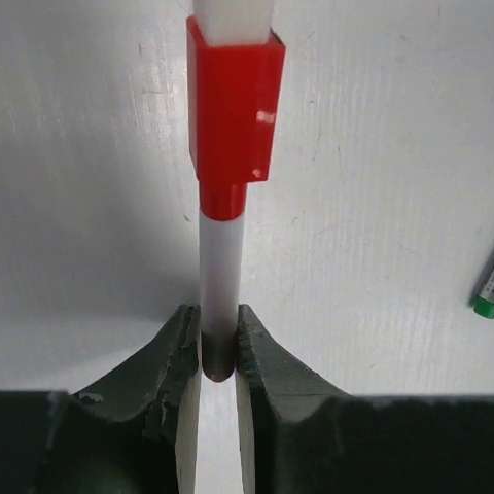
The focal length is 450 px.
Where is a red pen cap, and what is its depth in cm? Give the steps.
Location: (236, 72)
Opposite edges: (190, 119), (275, 117)
Span in the image = √((275 - 190)² + (119 - 117)²) = 85 px
Physical span ≈ 1.4 cm
Depth = focal length × physical span / span in the image = 450 × 1.4 / 85 = 7.4 cm
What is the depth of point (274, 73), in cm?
7.0
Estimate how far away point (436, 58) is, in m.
0.14
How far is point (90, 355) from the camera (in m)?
0.14
